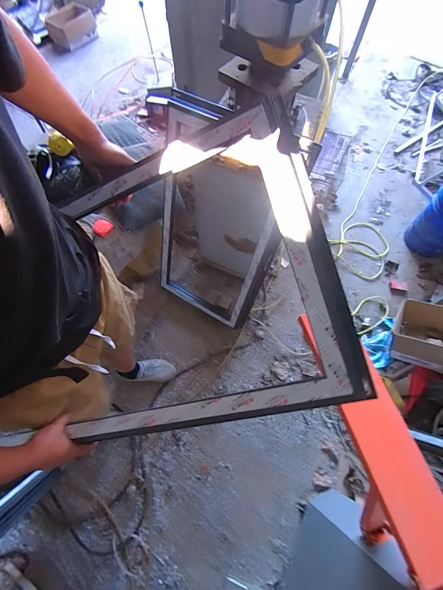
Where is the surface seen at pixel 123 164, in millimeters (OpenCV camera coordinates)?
(-211, -279, 581)

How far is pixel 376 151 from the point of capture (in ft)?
7.141

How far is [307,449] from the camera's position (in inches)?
51.12

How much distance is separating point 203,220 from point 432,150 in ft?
6.786

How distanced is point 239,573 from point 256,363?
0.854 meters

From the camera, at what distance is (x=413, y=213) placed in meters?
1.868

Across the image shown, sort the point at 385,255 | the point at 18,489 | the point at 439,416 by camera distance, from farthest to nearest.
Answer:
the point at 385,255 → the point at 439,416 → the point at 18,489

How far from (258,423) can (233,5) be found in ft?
5.022

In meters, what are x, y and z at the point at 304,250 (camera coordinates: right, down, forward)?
(0.138, -0.075, 0.461)

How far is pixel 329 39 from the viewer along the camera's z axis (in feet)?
6.718

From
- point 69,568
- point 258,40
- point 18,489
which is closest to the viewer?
point 258,40

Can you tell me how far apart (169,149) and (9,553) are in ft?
5.608

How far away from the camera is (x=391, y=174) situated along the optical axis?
6.722 feet

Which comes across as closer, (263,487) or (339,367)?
(339,367)

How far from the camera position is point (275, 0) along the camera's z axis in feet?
2.058

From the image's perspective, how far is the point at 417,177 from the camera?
1.934m

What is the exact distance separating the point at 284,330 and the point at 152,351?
2.440 ft

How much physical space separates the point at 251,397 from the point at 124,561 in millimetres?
1213

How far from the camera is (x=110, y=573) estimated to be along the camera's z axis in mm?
1115

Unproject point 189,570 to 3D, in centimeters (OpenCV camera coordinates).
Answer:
(-13.6, 113.7, 112.0)

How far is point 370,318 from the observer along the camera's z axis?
157.8cm

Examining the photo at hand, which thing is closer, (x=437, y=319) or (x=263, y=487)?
(x=263, y=487)

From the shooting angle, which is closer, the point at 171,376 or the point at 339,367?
the point at 339,367
